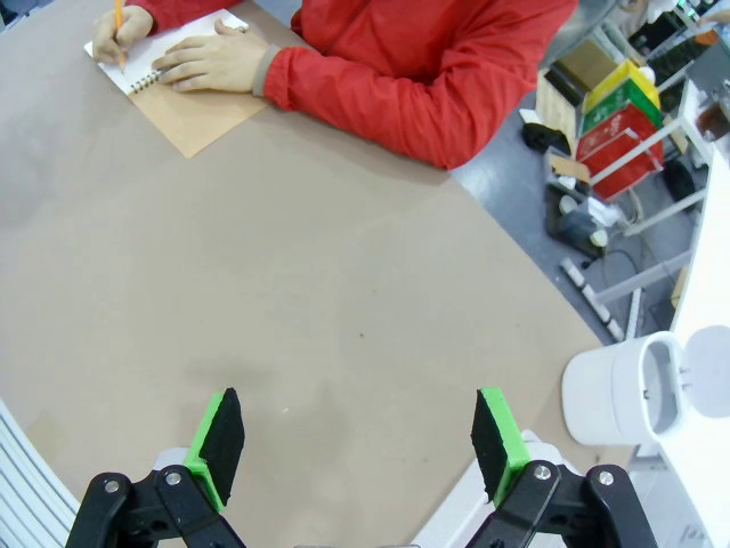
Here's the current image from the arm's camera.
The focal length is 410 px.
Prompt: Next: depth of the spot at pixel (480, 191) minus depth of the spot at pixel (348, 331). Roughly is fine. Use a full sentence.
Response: Along the viewing axis, the spot at pixel (480, 191) lies beyond the spot at pixel (348, 331) by 51 inches.

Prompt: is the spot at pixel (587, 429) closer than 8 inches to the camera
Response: No

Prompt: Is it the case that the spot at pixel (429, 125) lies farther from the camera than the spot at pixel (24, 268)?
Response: Yes

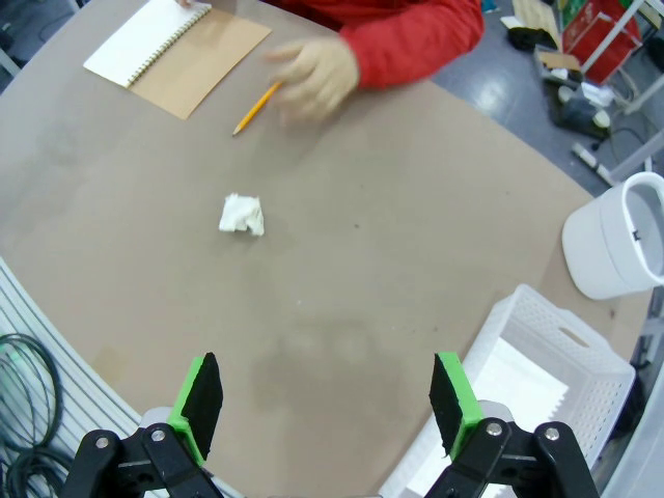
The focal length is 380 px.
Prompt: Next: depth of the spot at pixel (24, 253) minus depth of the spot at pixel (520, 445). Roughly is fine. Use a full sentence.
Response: Along the viewing axis, the spot at pixel (24, 253) lies beyond the spot at pixel (520, 445) by 14 inches.

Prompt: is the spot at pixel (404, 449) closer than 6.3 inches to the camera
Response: No

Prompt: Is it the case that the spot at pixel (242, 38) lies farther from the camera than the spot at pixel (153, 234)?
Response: Yes

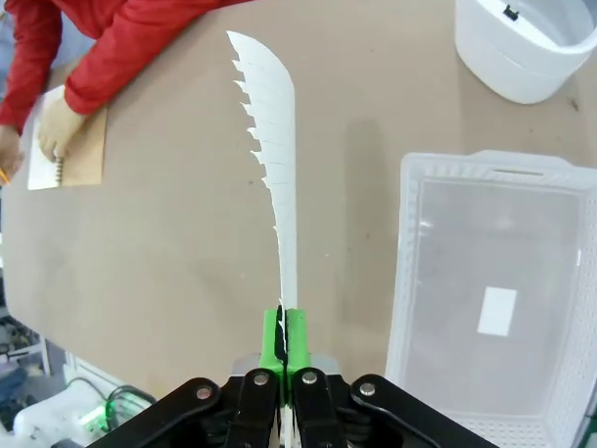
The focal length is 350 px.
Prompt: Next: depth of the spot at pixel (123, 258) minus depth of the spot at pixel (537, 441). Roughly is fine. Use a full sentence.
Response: Along the viewing axis, the spot at pixel (123, 258) lies beyond the spot at pixel (537, 441) by 9 inches.

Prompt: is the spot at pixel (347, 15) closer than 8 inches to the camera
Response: No

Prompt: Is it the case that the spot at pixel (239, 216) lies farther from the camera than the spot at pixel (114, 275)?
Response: No

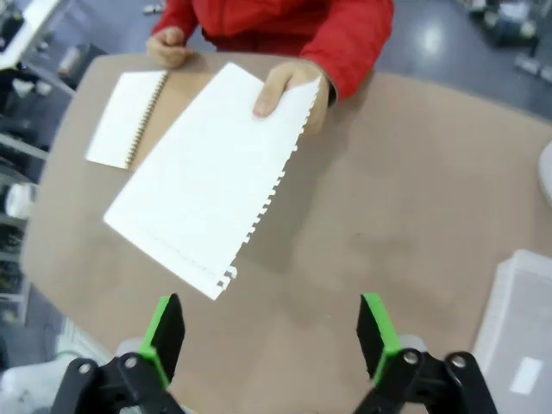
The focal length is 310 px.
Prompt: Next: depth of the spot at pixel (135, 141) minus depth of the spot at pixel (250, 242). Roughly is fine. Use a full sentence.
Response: Along the viewing axis, the spot at pixel (135, 141) lies beyond the spot at pixel (250, 242) by 4 inches.

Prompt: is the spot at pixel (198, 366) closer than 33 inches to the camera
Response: Yes

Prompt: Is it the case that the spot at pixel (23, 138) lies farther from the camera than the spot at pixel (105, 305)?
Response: Yes

